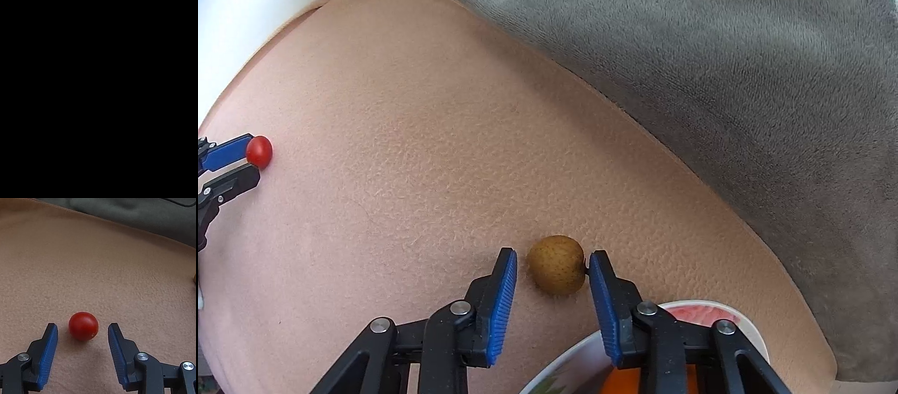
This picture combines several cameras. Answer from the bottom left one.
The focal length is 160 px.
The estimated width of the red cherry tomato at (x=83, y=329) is 0.024m.
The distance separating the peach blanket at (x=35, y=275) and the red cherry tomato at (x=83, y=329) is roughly 0.083m.
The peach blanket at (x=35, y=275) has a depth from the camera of 0.163m.
